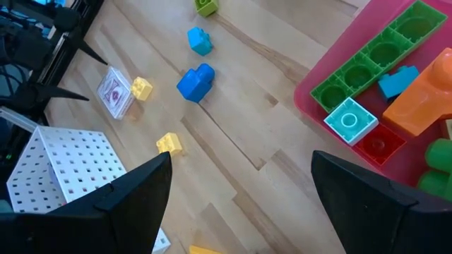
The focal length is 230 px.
To move the orange block near [421, 106] farther from the middle of the picture, which way would it have to go, right or left?
Answer:
right
If the lighter blue block near [350, 120] is towed to the left on screen, is it being pulled toward the orange block near [421, 106]?
Answer:
no
If the image were mistakenly rotated 180 degrees, which side of centre would the lighter blue block near [350, 120] land on, right or left?
Answer:
left
Would a person facing the camera need to reach to their right to get the pink tray near [404, 168]?
Answer:
no
